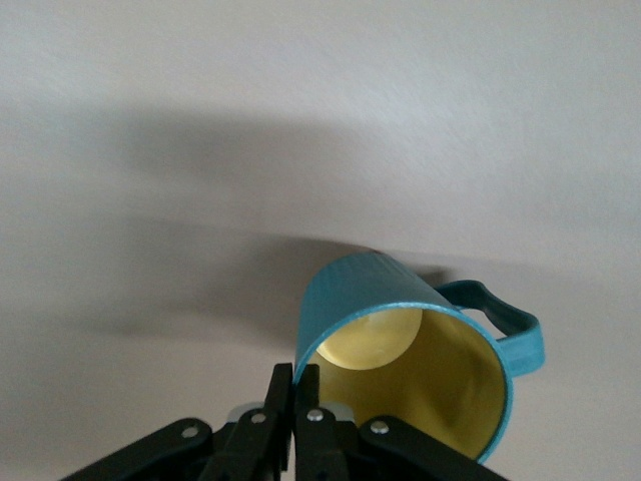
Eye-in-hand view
How far back from the lens is the point at column 454, row 179? I need it in centimetres.
around 21.7 cm
How far back from the lens is the point at column 154, row 126? I need it in centimetres.
around 21.1 cm
How far back from the lens is the point at column 472, row 376? I need it in centimetres.
around 16.9 cm
How far back from the lens is the point at column 84, row 431? I need it in centimetres.
around 27.2 cm
How far back from the lens is the point at column 54, row 424? I need it in centimetres.
around 27.0 cm
How far back from the lens is the point at column 372, row 200? I need it in centimetres.
around 22.1 cm
